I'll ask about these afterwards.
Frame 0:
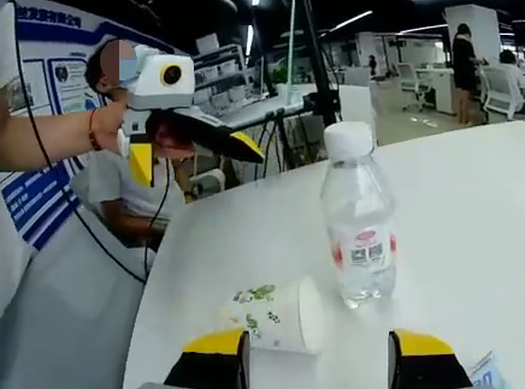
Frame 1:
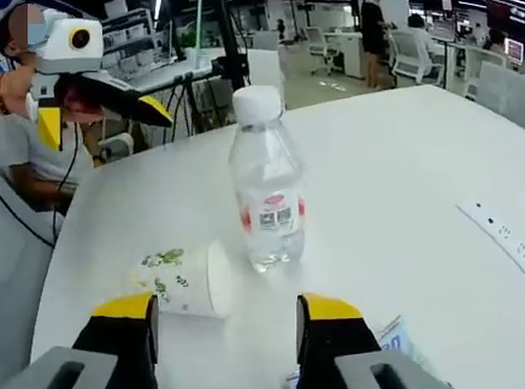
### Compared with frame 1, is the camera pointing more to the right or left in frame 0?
Left.

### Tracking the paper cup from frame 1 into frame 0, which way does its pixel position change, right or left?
Right.

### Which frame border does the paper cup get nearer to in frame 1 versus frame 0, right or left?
Left.

